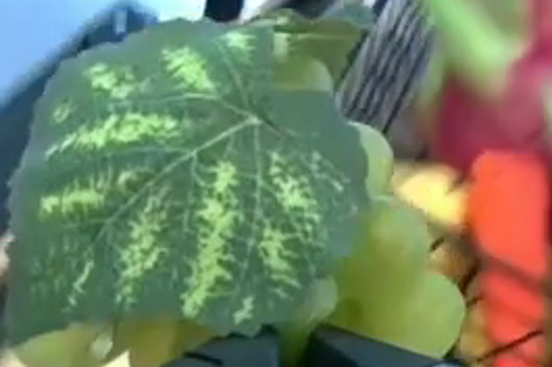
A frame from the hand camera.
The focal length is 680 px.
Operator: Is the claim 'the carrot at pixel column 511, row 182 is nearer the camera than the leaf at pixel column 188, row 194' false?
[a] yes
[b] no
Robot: a
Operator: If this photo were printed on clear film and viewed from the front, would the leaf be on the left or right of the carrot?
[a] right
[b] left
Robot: b
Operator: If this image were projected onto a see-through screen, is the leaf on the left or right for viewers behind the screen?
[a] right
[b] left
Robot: a
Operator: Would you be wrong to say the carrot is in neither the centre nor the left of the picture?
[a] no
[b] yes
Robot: a
